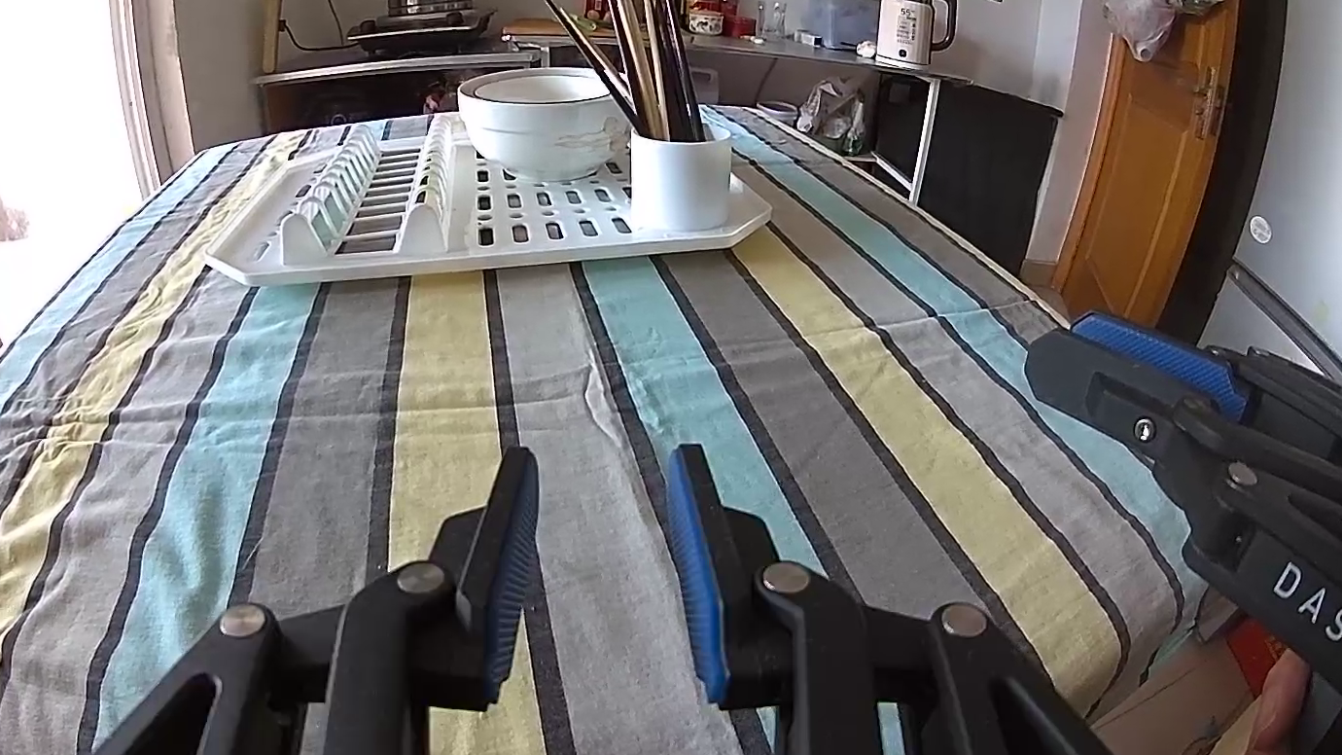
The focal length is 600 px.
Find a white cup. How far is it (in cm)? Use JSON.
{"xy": [682, 176], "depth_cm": 36.7}
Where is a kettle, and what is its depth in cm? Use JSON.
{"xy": [910, 20], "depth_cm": 120.5}
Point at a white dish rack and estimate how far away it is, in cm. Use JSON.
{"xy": [512, 234], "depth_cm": 38.7}
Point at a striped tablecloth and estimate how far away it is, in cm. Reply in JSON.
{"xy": [512, 400], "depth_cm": 25.7}
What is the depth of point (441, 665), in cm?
6.4
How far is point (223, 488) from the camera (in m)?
0.20
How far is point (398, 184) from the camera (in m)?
0.48
